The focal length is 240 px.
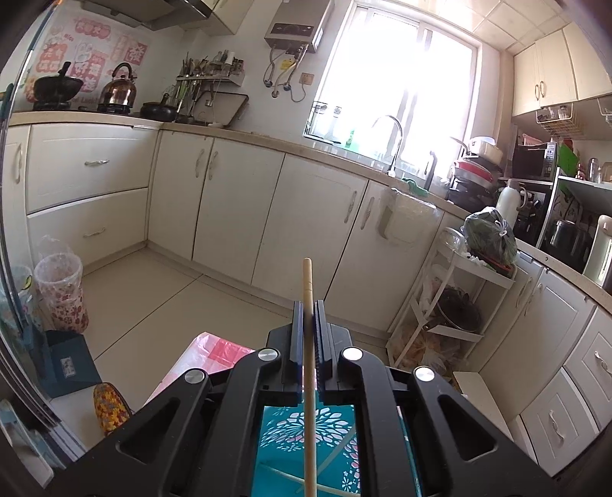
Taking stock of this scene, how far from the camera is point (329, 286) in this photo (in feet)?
3.61

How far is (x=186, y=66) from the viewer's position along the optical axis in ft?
3.92

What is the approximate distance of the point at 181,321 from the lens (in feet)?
2.89

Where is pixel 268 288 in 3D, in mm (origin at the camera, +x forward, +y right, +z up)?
(1169, -182, -202)

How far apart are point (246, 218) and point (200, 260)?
1.237ft

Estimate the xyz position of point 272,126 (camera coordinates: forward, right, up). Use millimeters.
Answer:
(1410, -215, 813)

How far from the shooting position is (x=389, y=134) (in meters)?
1.36

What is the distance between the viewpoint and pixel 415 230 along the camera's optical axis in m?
0.84

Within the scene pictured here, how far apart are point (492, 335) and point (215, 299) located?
4.330 feet

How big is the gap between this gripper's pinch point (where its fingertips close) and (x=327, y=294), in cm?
100.9

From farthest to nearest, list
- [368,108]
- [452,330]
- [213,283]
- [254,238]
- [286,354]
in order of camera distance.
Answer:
[368,108] > [213,283] > [254,238] > [452,330] > [286,354]

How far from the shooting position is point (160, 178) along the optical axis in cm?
107.9

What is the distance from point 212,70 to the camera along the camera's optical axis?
1.22 metres

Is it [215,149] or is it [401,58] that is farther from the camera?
[401,58]

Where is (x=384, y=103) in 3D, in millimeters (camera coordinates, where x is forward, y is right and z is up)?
(1304, 539, 978)

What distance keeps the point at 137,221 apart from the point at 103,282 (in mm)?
411

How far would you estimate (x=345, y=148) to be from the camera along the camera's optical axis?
1.42 meters

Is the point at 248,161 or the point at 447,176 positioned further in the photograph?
the point at 447,176

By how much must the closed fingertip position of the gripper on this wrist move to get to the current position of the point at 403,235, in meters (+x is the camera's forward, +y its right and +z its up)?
(0.732, 0.385, 0.087)

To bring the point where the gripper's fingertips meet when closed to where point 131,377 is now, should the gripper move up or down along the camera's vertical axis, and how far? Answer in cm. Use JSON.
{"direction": "down", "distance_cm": 39.9}

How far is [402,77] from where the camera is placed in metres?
1.22

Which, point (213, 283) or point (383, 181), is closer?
point (383, 181)

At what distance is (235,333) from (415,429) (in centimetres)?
100.7

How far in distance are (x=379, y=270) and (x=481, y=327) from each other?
57.4cm

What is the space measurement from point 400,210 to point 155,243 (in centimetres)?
131.4

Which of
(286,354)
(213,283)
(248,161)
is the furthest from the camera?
(213,283)

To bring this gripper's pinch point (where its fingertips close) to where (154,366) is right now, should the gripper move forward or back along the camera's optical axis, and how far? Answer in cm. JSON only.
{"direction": "forward", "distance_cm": 50.2}
